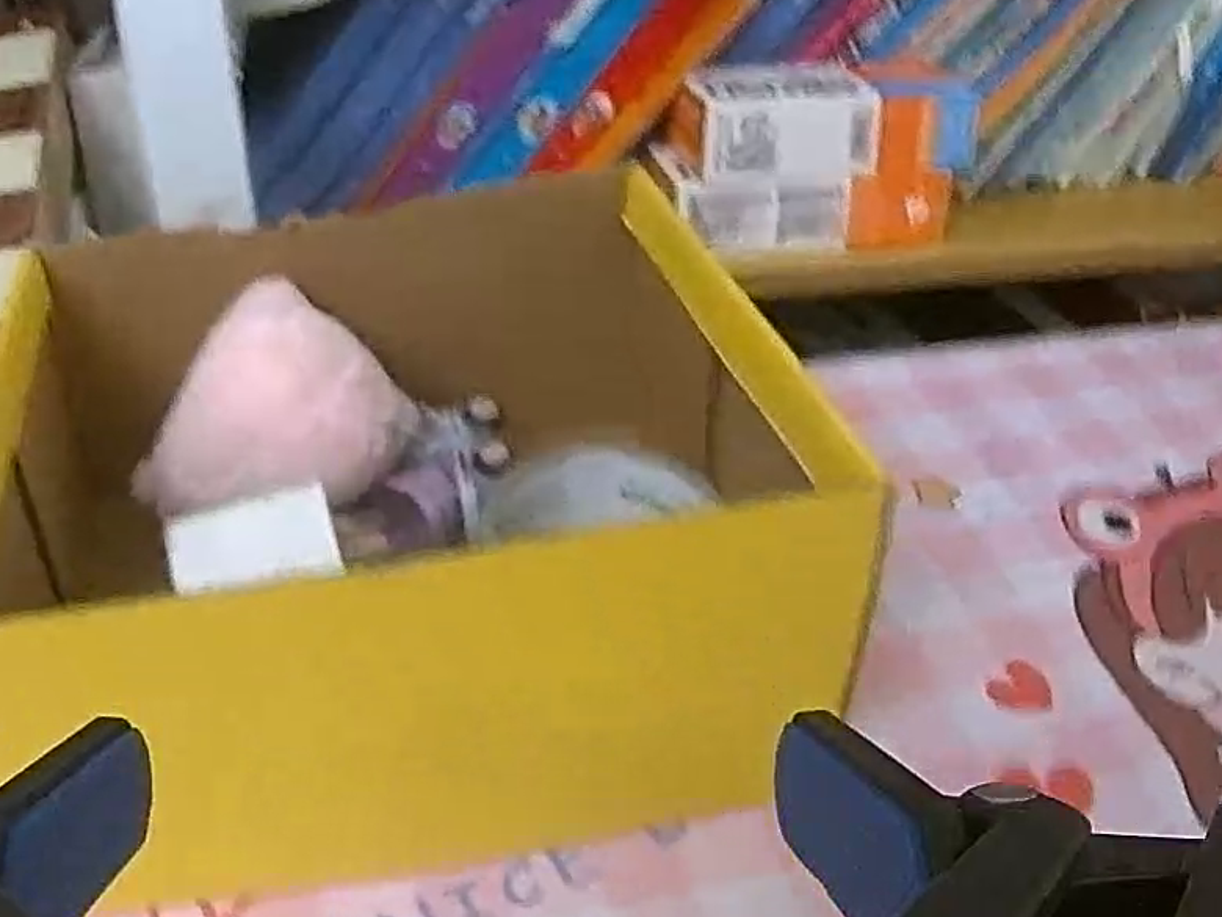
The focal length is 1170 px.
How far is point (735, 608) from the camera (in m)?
0.282
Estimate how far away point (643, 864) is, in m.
0.321
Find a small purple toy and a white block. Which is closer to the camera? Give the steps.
Small purple toy: at (425, 466), depth ~ 42.4 cm
White block: at (251, 541), depth ~ 33.9 cm
Comparison: 33.9 < 42.4
Answer: white block
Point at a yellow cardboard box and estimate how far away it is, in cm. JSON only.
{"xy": [400, 703], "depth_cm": 27.9}
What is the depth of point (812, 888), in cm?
30.9
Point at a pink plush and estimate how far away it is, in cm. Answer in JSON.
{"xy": [276, 402], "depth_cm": 38.1}
